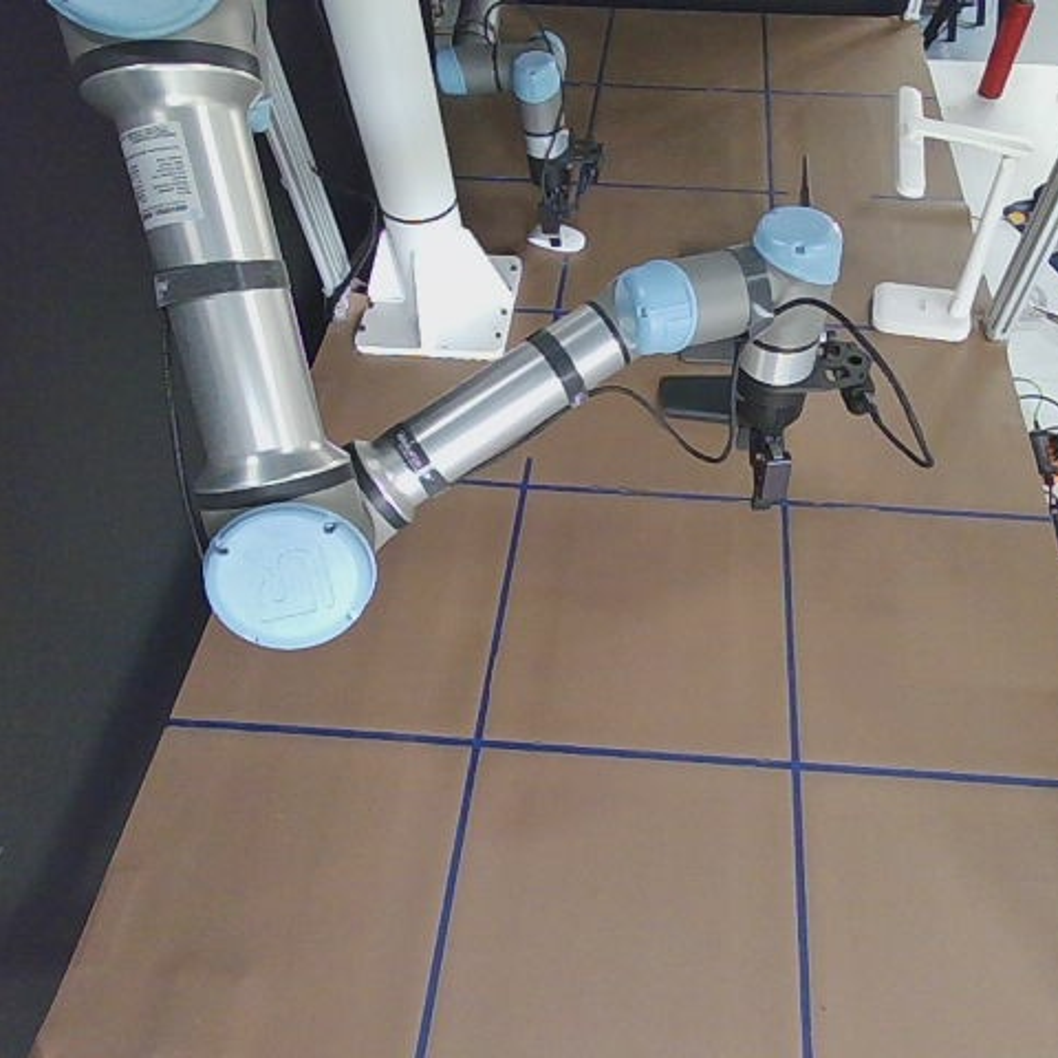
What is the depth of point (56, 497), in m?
0.925
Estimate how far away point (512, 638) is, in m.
1.109
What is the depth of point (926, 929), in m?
0.903
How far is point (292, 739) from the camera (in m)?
1.027
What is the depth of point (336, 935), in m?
0.900
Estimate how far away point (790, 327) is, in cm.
72.4
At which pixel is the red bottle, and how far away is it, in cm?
(1010, 34), 200.7 cm
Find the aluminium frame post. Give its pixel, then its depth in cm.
(999, 322), 140.8 cm
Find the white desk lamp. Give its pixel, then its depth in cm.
(926, 311), 144.8 cm
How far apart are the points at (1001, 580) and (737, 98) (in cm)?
134.6
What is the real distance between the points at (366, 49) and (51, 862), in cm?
109.7
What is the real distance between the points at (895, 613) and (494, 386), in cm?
66.2
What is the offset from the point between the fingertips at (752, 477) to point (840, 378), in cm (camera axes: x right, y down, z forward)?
6.8, -9.2, -13.0
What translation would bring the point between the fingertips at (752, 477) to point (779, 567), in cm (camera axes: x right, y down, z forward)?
7.2, 11.8, 23.1
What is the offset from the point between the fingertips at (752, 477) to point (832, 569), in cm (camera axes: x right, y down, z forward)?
14.9, 12.2, 23.4
